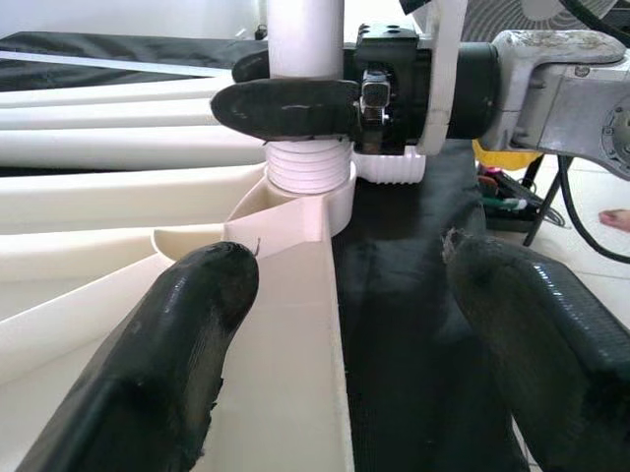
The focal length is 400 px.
3D distance between pixel <384, 346> and pixel <12, 37> = 796 millimeters
measured depth of pixel <12, 37> = 651 millimeters
farther from lens, pixel <354, 216> or pixel <543, 140> = pixel <354, 216>
pixel <295, 163> camera distance = 207 millimeters
camera range to pixel <577, 146> = 187 millimeters
distance camera to pixel <384, 346> = 200 millimeters
pixel <541, 90> depth from viewpoint = 179 millimeters
